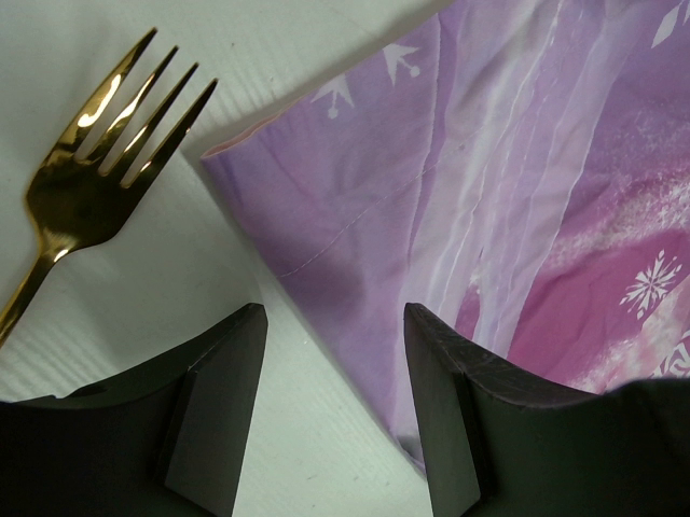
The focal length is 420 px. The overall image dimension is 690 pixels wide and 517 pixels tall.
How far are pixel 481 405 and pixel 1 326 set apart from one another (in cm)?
12.2

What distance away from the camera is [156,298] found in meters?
0.131

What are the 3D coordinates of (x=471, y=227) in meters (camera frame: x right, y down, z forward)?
(0.055, -0.016, 0.187)

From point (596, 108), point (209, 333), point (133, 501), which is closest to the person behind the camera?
point (133, 501)

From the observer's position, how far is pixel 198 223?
0.130 m

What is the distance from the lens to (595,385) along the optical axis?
0.918ft

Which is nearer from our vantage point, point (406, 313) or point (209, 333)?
point (209, 333)

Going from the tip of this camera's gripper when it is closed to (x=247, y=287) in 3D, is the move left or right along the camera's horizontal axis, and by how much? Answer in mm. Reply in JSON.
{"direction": "left", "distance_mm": 29}

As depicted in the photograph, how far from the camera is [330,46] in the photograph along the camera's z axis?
0.440 feet

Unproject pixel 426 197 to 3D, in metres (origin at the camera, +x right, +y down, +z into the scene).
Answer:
(0.031, -0.027, 0.170)

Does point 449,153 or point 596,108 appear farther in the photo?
point 596,108

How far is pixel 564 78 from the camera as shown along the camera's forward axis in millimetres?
186

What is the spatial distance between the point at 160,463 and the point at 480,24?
0.176 m

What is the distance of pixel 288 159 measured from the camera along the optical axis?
139 mm

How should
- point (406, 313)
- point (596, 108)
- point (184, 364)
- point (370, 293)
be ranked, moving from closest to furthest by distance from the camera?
point (184, 364), point (406, 313), point (370, 293), point (596, 108)

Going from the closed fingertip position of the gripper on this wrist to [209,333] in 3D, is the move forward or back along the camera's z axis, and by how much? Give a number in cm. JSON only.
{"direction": "back", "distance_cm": 3.8}

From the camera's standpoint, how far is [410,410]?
0.676 feet

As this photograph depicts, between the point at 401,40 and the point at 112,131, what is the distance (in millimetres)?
98

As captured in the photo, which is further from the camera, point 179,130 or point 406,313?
point 406,313

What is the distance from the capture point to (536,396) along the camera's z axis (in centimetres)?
6.5

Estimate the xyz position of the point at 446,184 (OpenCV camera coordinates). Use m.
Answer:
(0.040, -0.033, 0.173)

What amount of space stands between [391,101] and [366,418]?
0.460ft

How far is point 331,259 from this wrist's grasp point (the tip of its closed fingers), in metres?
0.019

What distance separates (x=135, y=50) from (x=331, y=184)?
0.070 metres

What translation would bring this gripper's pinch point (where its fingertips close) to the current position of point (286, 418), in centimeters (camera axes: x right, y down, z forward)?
(-2.0, 4.8, 2.5)

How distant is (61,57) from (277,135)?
5.8cm

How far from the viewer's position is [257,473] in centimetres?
17.7
